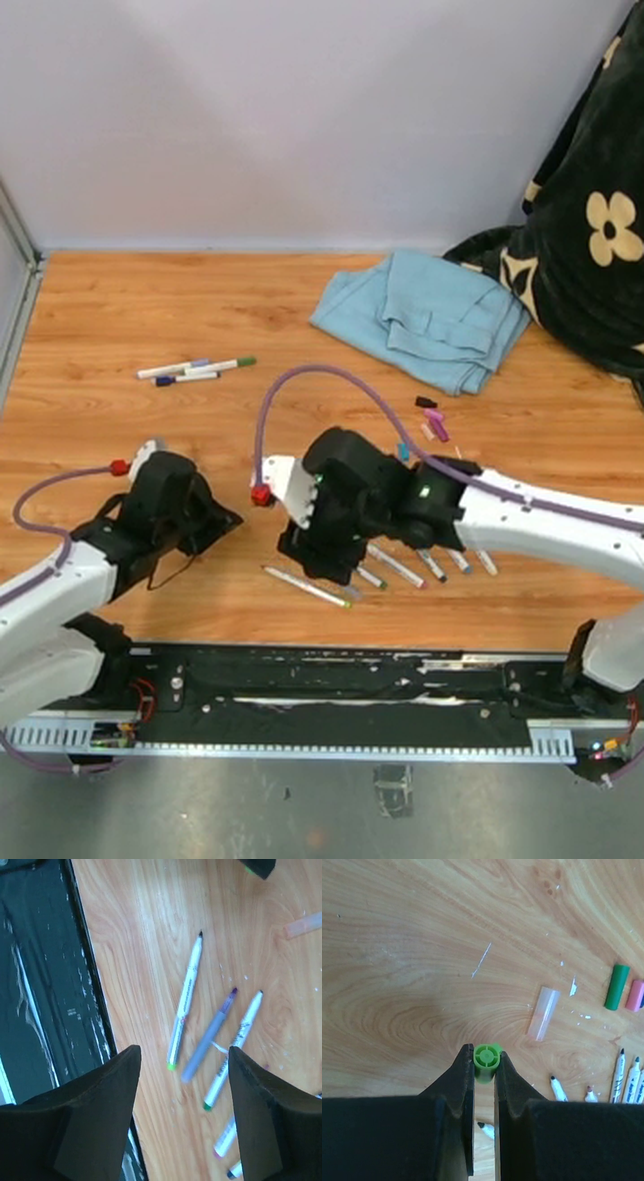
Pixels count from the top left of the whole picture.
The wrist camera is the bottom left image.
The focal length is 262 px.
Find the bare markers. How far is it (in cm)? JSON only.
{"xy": [186, 1000], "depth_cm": 24.5}
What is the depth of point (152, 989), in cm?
25.3
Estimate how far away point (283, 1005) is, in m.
0.25
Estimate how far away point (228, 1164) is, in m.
0.28
